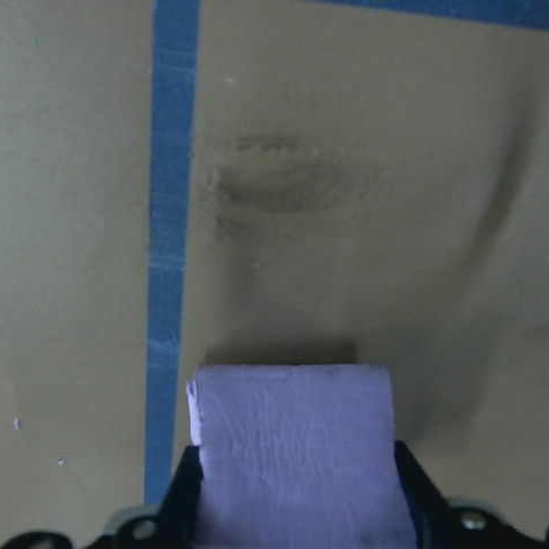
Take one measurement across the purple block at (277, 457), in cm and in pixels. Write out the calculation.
Actual size ≈ 5.1 cm
Endpoints: (200, 458), (393, 456)
Size in the image = √((393 - 200)² + (458 - 456)²) = 193 px
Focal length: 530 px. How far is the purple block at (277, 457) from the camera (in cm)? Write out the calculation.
Depth = focal length × actual size / size in the image = 530 × 5.1 / 193 = 14.0 cm
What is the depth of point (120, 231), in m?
0.141
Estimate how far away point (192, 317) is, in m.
0.157
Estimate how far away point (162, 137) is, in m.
0.128
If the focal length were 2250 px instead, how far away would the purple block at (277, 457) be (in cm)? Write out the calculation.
Depth = focal length × actual size / size in the image = 2250 × 5.1 / 193 = 59.5 cm
